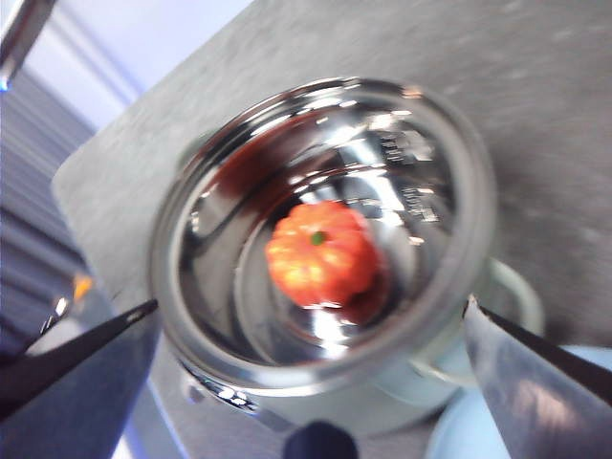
How deep is the pumpkin near 320,251 relative to the fingertips, in the gripper's pointing direction?
A. 3.9 inches
B. 6.1 inches
Answer: B.
Is the arm lined up on the pumpkin near 320,251, give or take 1 inch?
A. No
B. Yes
Answer: A.
